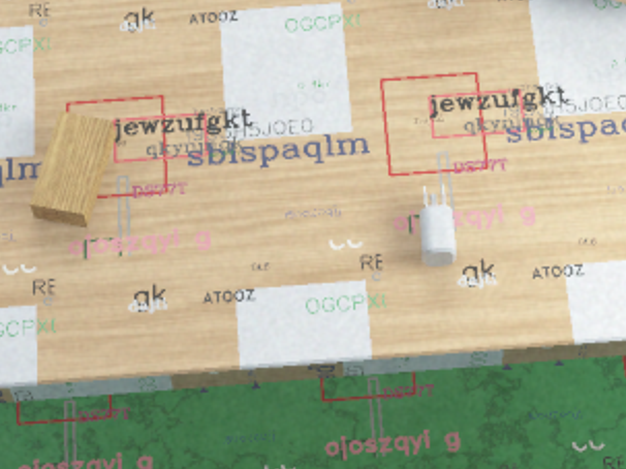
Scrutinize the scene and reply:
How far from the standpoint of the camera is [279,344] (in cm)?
142.3

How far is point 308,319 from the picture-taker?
143.0cm

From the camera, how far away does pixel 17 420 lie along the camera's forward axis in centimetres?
241.9

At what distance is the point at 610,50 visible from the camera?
1518 mm

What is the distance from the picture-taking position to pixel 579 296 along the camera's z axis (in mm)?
1431

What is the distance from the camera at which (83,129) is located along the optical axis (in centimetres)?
147.9
